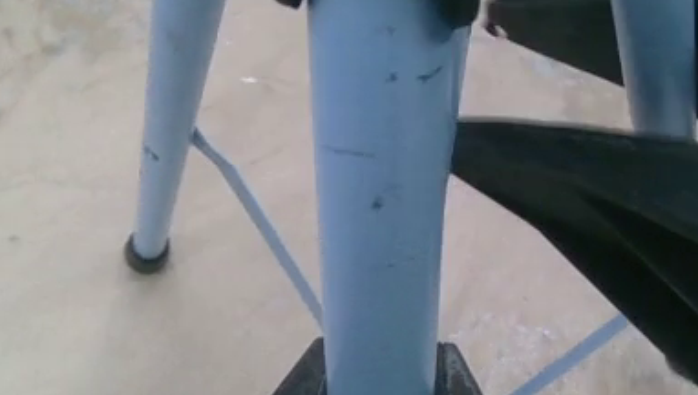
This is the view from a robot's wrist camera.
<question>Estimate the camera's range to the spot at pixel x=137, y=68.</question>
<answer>17.5 inches</answer>
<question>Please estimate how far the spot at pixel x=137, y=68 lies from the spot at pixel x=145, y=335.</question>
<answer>6.3 inches</answer>
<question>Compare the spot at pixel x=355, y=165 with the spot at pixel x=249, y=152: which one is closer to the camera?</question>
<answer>The spot at pixel x=355, y=165</answer>
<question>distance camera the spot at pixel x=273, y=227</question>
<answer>15.3 inches</answer>
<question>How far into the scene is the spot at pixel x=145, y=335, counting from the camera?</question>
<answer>13.9 inches</answer>
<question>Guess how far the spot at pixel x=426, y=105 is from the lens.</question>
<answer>3.0 inches</answer>
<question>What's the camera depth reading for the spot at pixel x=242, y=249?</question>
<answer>15.0 inches</answer>
